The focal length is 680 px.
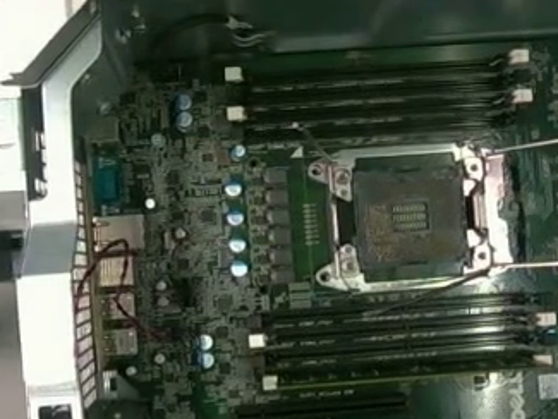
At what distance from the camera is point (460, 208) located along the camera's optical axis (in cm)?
36.6

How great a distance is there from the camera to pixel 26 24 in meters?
0.208

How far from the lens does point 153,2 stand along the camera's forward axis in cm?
27.8

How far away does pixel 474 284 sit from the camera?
0.366 metres

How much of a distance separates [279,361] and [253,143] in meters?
0.114

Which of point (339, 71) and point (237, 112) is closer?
point (237, 112)

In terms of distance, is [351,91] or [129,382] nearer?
[129,382]

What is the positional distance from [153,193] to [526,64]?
204 mm

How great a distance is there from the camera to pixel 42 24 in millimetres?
208

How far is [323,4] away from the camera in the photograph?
302mm

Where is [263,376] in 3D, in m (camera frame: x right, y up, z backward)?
(-0.008, -0.084, -0.336)

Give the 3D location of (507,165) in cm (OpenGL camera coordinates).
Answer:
(12.0, 2.3, -37.1)

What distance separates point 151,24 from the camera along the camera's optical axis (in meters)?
0.306

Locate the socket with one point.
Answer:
(419, 220)

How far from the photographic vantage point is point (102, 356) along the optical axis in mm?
320

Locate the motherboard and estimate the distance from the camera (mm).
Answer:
(194,251), 354 mm

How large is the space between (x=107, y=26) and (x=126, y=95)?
0.412 feet

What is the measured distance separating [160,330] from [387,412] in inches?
4.97
